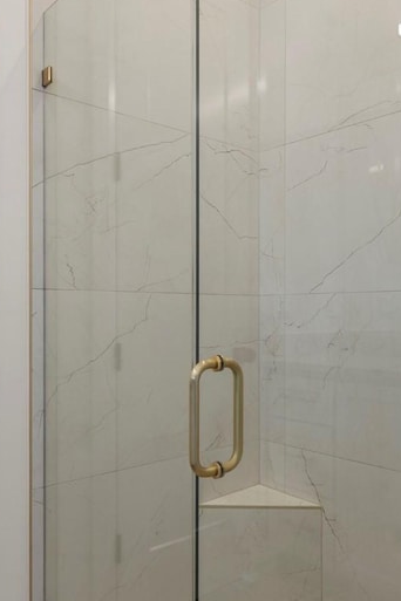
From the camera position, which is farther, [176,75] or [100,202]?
[100,202]

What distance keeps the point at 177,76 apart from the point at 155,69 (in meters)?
0.14

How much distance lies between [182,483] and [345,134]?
27.5 inches

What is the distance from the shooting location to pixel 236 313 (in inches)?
40.3

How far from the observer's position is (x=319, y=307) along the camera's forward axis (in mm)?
1007

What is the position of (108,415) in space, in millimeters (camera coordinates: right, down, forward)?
(-219, 281, 1394)

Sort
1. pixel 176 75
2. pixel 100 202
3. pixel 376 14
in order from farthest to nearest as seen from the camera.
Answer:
1. pixel 100 202
2. pixel 176 75
3. pixel 376 14

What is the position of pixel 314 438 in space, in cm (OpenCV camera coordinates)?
(21, 25, 101)

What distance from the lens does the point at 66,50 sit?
5.29 ft

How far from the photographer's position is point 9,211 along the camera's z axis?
166 cm

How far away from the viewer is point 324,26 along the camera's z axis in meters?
1.00

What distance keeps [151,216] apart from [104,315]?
1.07 ft

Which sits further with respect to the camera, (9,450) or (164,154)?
(9,450)

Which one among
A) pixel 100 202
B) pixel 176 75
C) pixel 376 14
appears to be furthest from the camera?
pixel 100 202

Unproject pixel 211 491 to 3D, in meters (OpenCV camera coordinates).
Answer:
(0.02, 0.34, 1.00)

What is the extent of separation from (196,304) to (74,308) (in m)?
0.67

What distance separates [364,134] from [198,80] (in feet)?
0.99

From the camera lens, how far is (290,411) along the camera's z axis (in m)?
1.03

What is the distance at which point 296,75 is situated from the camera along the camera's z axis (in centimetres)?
101

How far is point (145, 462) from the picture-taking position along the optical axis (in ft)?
3.98

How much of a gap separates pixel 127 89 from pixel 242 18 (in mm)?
368

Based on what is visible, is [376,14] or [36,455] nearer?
[376,14]

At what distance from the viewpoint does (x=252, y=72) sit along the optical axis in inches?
40.9
